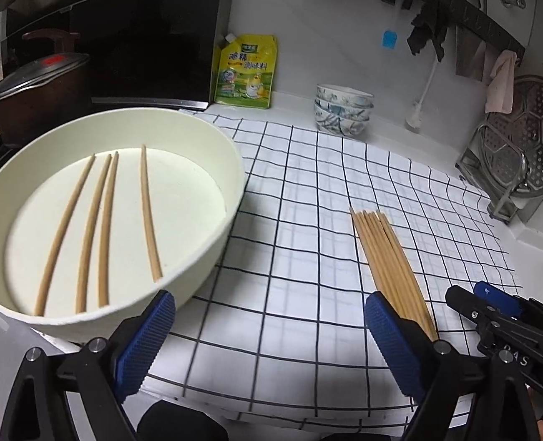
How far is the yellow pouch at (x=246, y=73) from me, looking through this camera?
approximately 50.0 centimetres
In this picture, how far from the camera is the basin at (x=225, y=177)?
approximately 25.7 centimetres
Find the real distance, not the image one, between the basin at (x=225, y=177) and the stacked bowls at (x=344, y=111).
approximately 29.1 centimetres
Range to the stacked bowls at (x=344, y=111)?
approximately 42.3 centimetres
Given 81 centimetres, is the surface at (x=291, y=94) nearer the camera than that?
yes
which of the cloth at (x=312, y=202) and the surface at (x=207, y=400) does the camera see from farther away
the cloth at (x=312, y=202)
